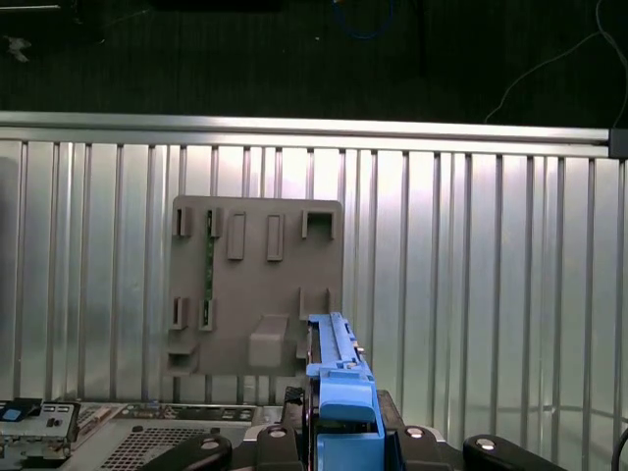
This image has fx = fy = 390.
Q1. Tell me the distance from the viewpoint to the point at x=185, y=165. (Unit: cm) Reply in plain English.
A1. The depth is 48.1 centimeters.

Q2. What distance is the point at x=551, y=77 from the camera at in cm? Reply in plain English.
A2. Approximately 131.9 centimeters.

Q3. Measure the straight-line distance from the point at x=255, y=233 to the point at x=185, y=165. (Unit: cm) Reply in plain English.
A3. My estimate is 12.3 centimeters.

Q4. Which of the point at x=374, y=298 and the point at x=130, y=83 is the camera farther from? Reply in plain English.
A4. The point at x=130, y=83 is further.

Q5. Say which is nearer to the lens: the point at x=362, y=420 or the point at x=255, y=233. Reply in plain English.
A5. The closer one is the point at x=362, y=420.

